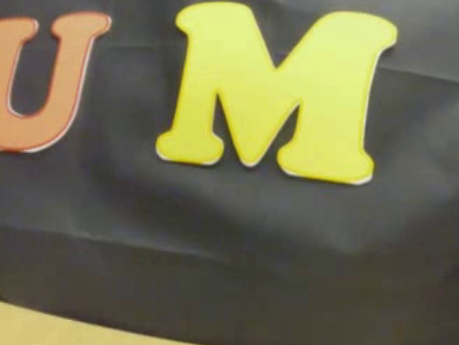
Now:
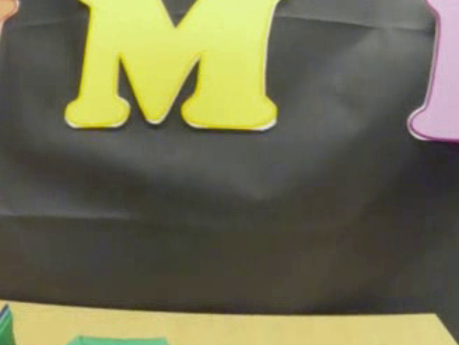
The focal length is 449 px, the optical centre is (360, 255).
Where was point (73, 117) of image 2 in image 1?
[164, 149]
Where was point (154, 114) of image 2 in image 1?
[249, 156]
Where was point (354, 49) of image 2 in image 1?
[454, 108]
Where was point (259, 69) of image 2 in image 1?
[359, 121]
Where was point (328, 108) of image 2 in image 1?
[423, 167]
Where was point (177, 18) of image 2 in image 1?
[277, 59]
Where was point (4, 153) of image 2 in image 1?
[89, 175]
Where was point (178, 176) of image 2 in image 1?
[268, 221]
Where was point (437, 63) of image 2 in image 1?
out of view
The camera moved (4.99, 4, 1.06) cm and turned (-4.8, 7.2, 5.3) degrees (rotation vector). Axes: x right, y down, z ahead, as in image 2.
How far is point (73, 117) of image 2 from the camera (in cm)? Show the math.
Same point in image 1: (164, 149)
Lens distortion: too large to triangulate
Depth ≈ 59.3 cm
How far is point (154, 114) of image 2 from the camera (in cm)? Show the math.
Same point in image 1: (249, 156)
Lens distortion: too large to triangulate
Depth ≈ 62.5 cm
